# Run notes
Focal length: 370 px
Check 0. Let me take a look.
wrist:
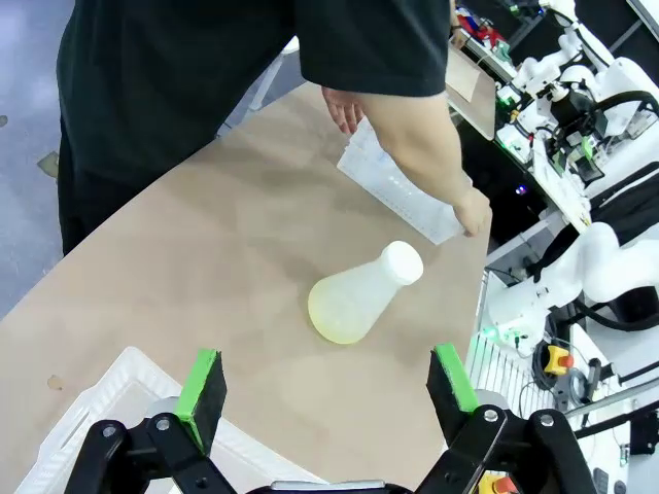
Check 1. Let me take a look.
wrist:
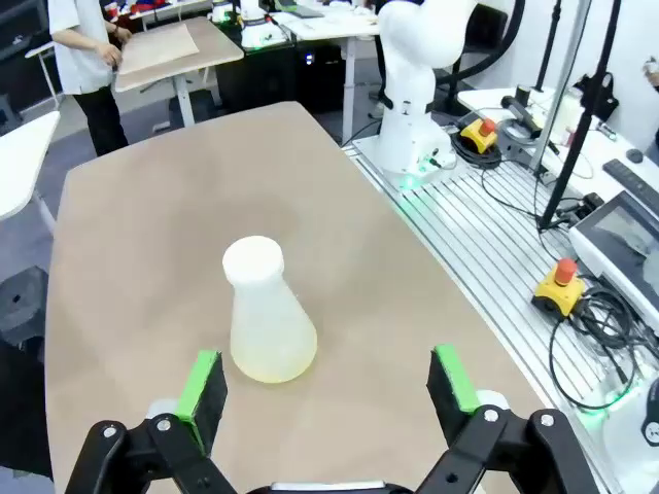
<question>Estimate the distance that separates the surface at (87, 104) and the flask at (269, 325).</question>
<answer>195.0 centimeters</answer>
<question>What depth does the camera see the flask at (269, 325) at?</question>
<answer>34.4 centimeters</answer>
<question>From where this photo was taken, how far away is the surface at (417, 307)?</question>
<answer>47.9 centimeters</answer>
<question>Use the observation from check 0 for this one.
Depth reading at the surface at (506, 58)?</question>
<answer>338.4 centimeters</answer>
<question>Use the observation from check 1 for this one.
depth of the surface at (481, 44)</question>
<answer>243.1 centimeters</answer>
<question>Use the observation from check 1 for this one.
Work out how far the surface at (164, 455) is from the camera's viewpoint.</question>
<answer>8.2 centimeters</answer>
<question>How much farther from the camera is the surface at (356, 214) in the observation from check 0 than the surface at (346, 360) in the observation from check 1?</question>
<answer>25.3 centimeters</answer>
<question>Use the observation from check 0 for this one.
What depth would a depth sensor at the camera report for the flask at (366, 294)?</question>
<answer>45.0 centimeters</answer>
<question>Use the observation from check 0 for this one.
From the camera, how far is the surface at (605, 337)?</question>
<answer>256.9 centimeters</answer>
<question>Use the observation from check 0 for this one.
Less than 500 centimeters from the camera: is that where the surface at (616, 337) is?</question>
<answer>yep</answer>
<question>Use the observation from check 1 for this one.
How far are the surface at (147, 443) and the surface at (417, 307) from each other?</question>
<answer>42.6 centimeters</answer>
